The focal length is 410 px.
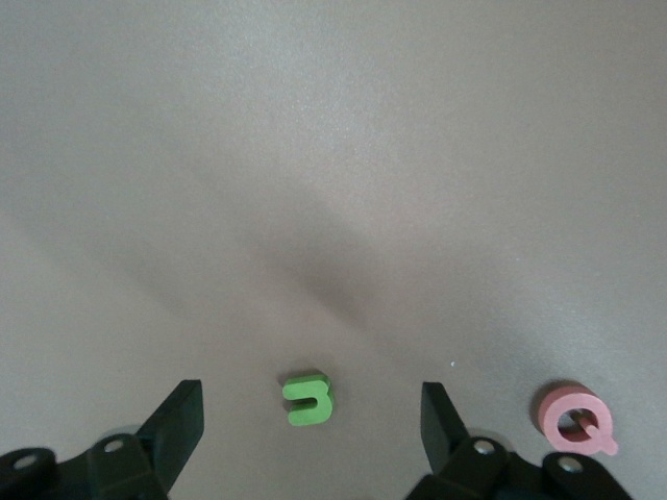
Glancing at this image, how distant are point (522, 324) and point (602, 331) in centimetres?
3.9

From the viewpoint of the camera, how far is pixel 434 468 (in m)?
0.13

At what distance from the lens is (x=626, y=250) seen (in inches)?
7.62

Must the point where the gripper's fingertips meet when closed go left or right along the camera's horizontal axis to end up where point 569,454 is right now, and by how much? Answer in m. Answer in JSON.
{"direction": "right", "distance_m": 0.068}

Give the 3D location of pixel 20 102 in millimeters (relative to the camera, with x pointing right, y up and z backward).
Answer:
(-166, 80, -211)

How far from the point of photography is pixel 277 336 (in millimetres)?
214

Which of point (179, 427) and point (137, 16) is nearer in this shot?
point (179, 427)

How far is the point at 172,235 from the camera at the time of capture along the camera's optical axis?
21.3 centimetres

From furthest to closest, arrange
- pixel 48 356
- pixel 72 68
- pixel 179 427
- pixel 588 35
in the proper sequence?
1. pixel 48 356
2. pixel 72 68
3. pixel 588 35
4. pixel 179 427

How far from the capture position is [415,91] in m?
0.19

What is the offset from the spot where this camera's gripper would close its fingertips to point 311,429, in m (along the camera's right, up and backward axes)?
(-0.004, -0.033, -0.055)

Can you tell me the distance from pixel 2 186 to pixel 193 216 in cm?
10.8

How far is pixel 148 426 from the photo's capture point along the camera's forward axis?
0.12 m

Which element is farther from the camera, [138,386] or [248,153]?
[138,386]

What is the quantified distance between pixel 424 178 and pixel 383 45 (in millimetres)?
67

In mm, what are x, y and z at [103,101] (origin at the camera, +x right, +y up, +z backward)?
(-121, 79, -207)

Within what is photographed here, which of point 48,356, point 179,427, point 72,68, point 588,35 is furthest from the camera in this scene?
point 48,356

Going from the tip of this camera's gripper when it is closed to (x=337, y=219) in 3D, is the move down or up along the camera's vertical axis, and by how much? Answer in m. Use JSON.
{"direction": "up", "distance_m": 0.080}

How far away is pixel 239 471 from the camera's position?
22.5 centimetres

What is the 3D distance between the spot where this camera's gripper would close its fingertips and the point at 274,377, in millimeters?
58

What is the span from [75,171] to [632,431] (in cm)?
31.9

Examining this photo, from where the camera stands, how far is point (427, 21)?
0.620 ft

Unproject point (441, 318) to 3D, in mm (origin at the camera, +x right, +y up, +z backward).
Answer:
(53, -32, -206)

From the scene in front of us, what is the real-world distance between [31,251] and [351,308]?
0.18 meters

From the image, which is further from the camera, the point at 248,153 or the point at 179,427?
the point at 248,153

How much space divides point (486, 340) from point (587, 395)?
5.4cm

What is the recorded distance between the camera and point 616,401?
0.20 m
